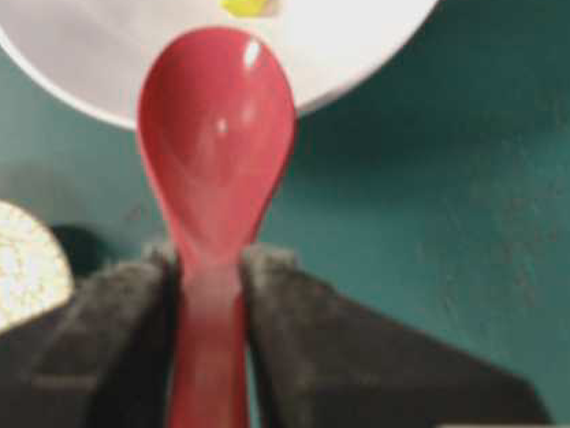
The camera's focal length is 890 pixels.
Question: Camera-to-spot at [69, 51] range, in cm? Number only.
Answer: 27.9

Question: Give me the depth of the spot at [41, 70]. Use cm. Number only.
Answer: 26.0

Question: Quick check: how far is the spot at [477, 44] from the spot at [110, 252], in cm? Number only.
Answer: 14.9

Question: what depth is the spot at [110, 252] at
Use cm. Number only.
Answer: 31.6

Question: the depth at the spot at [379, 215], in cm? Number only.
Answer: 31.0

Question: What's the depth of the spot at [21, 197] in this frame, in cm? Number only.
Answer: 32.1

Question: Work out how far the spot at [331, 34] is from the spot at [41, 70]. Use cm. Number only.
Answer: 9.7

